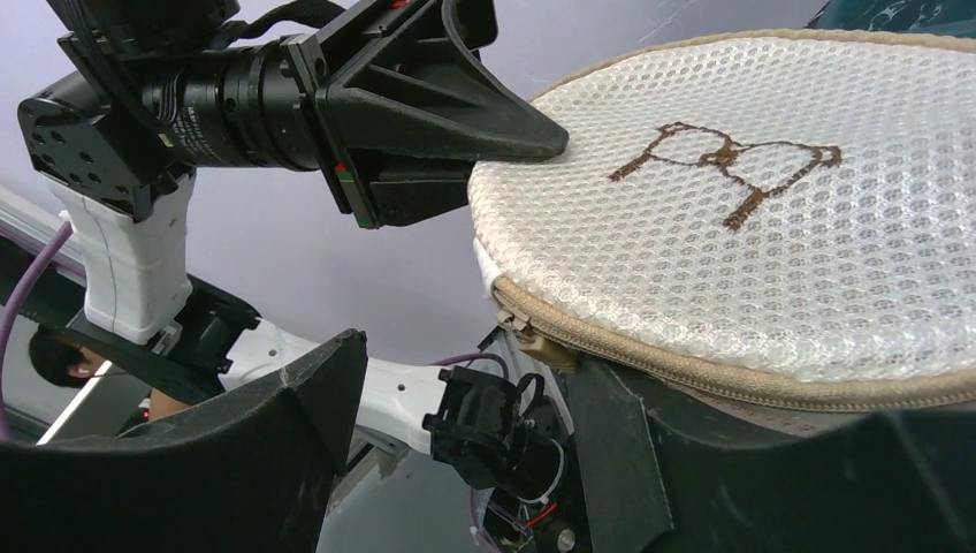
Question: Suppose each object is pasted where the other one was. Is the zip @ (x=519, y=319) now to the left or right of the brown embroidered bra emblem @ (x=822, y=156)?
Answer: Right

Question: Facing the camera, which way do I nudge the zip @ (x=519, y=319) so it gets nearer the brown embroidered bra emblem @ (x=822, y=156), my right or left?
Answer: Left

